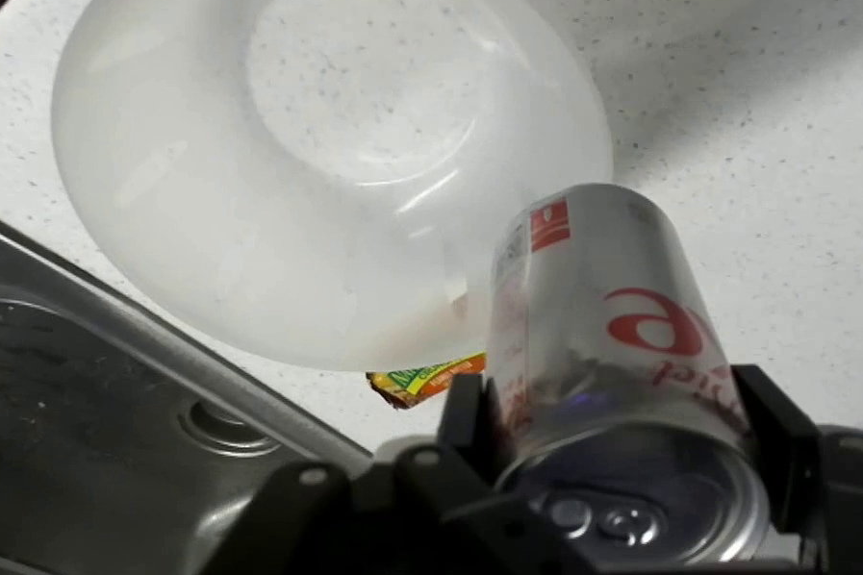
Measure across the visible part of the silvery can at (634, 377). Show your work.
True span ≈ 4.9 cm
Opposite edges: (497, 413), (724, 355)
Span in pixels = √((724 - 497)² + (413 - 355)²) = 234 px
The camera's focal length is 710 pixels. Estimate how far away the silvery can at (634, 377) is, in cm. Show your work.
Distance from the camera = focal length × true span / span in pixels = 710 × 4.9 / 234 = 14.9 cm
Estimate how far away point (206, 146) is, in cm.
31.9
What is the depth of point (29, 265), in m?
0.391
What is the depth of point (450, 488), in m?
0.115
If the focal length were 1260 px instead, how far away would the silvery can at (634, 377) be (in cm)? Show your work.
Distance from the camera = focal length × true span / span in pixels = 1260 × 4.9 / 234 = 26.4 cm
